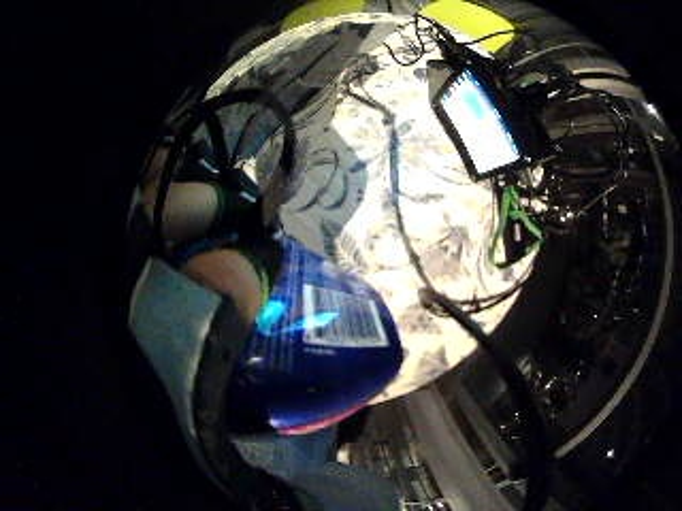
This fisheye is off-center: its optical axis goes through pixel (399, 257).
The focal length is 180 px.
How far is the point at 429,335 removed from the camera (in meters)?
0.24

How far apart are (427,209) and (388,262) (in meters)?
0.07

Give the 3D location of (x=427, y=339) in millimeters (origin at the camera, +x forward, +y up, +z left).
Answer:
(239, -122, -41)

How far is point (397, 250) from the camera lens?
19.8 centimetres

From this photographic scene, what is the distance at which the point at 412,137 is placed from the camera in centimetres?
17.2

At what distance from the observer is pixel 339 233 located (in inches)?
6.98

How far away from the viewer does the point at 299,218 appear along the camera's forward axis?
164 mm

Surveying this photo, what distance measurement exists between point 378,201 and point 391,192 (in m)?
0.02

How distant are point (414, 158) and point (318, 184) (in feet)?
0.36

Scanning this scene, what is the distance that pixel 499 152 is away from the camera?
0.15 metres

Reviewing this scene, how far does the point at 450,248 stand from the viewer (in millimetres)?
213

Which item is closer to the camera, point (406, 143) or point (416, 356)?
point (406, 143)

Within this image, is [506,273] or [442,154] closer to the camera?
[442,154]

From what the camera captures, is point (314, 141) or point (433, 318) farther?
point (433, 318)

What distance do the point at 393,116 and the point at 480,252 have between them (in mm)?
211

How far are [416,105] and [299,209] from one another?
19.0 cm

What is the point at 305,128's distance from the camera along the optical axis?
0.14 metres

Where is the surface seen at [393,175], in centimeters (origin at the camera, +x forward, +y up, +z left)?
(17.7, 8.9, 0.7)

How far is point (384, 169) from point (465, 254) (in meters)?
0.15

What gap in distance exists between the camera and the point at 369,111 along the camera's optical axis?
0.15 metres

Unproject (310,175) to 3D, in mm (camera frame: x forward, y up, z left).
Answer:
(157, 87, 95)
